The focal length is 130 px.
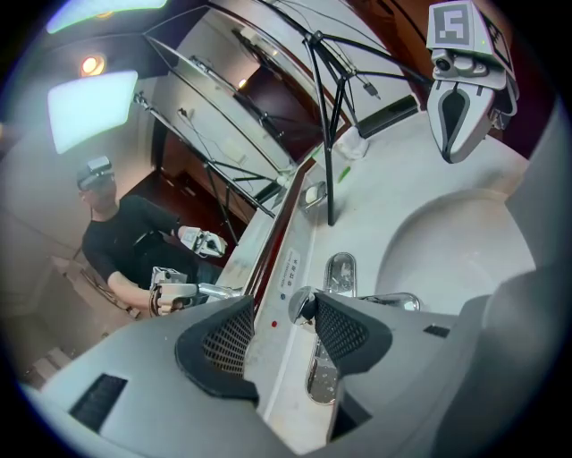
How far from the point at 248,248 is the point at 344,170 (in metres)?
0.56

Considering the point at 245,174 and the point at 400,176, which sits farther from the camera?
the point at 245,174

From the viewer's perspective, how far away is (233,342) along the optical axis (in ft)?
0.25

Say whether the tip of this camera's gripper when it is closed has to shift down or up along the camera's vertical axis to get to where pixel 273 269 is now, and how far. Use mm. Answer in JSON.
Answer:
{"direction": "down", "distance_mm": 25}

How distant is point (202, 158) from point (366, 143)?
29.14 inches

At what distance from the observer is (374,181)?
0.34 metres

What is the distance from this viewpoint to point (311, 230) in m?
0.39

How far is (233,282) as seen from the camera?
22.02 inches

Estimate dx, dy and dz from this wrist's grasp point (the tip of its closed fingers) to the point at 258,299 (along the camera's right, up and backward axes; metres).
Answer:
(-0.048, -0.063, -0.091)

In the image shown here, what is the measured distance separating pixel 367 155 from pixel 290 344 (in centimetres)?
66.2

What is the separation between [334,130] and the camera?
0.26m

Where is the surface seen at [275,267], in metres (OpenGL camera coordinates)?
(-0.015, -0.078, -0.252)

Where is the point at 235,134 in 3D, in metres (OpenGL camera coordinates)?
(-0.281, 0.545, -0.675)

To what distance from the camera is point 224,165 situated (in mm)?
589

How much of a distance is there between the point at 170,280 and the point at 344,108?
88.2 cm

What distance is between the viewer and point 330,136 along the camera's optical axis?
0.875 ft

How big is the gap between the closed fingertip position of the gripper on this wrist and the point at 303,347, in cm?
18.2

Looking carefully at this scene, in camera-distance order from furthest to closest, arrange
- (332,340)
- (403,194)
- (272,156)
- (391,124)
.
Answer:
1. (272,156)
2. (391,124)
3. (403,194)
4. (332,340)

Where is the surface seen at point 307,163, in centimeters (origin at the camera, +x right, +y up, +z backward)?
(9.2, 24.1, -47.3)

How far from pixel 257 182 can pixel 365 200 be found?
642mm

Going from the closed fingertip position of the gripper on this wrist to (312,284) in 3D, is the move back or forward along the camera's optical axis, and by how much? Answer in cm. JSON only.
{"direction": "forward", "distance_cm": 16.9}

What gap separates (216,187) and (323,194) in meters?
0.53

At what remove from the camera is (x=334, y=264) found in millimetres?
272

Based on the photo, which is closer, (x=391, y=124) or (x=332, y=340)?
(x=332, y=340)

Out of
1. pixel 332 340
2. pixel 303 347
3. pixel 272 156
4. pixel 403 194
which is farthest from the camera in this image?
pixel 272 156

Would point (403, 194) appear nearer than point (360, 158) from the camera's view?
Yes

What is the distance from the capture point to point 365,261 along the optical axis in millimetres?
231
